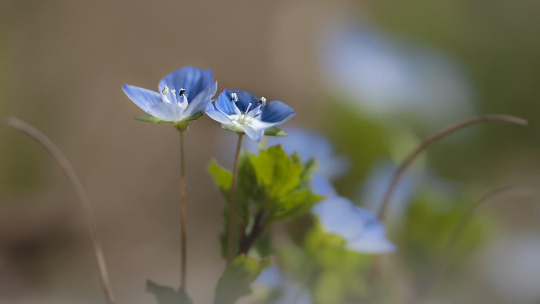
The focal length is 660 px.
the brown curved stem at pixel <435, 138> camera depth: 9 cm.
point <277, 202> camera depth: 8 cm.
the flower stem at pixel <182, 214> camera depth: 8 cm.
